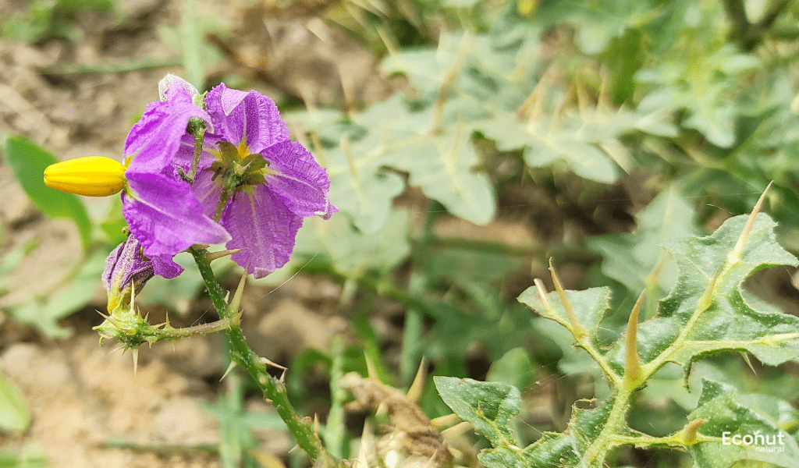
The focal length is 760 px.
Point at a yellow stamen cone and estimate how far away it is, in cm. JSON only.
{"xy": [87, 176], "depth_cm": 7.6}
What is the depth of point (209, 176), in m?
0.084
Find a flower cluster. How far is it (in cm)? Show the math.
Location: (214, 188)
Endpoints: (50, 186), (328, 178)
Size in pixels = √((328 - 50)² + (186 - 178)²) = 278 px
Actual size ≈ 3.0 cm
Depth = focal length × actual size / size in pixels = 760 × 3.0 / 278 = 8.2 cm
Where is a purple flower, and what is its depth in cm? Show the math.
Location: (161, 182)
Endpoints: (162, 274), (164, 79)
Size in pixels = √((164 - 162)² + (274 - 79)²) = 195 px
Actual size ≈ 1.9 cm
Depth = focal length × actual size / size in pixels = 760 × 1.9 / 195 = 7.4 cm
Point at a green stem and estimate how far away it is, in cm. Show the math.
Location: (261, 372)
Endpoints: (189, 249), (323, 465)
Size in pixels = √((323 - 189)² + (465 - 249)²) = 254 px
Actual size ≈ 2.7 cm
Depth = focal length × actual size / size in pixels = 760 × 2.7 / 254 = 8.1 cm
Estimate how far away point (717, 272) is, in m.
0.086
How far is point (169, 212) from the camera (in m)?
0.075
